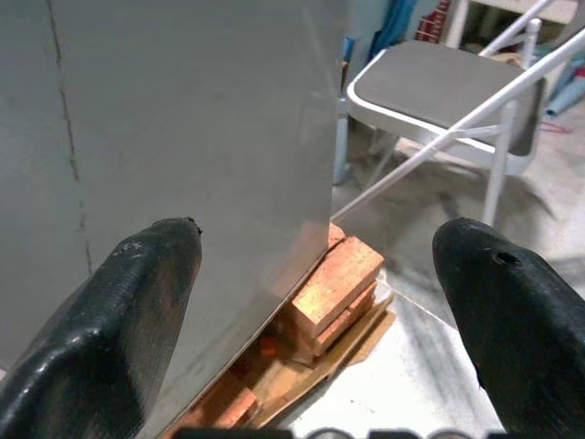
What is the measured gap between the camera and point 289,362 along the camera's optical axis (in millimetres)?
758

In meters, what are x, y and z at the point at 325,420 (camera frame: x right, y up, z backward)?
(0.062, -0.377, -0.705)

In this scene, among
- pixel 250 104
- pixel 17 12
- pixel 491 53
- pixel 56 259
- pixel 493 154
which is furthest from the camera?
pixel 491 53

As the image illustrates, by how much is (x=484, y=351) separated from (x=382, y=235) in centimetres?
93.3

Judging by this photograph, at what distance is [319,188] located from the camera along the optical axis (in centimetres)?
54.5

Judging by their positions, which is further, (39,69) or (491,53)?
(491,53)

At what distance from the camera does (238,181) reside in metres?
0.37

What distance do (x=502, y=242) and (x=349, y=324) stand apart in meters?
0.72

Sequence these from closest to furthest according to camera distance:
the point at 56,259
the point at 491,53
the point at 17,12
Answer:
the point at 17,12, the point at 56,259, the point at 491,53

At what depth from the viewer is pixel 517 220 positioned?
102.4 centimetres

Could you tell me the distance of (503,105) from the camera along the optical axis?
22.41 inches

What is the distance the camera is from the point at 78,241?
249 mm

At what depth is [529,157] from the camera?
2.120 ft

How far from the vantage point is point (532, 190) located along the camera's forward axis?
3.622 ft

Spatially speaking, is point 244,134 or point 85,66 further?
point 244,134

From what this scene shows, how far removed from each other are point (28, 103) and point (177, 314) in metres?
0.17

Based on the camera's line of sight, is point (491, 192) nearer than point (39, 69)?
No

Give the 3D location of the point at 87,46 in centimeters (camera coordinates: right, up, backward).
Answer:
(-10.8, 9.2, -19.9)

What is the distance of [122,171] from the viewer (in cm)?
25.3

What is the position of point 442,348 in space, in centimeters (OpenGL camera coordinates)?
(32.0, -27.4, -79.7)

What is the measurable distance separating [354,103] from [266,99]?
0.42 metres

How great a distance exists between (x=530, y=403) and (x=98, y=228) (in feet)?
0.86

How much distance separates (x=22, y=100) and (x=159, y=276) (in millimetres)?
172
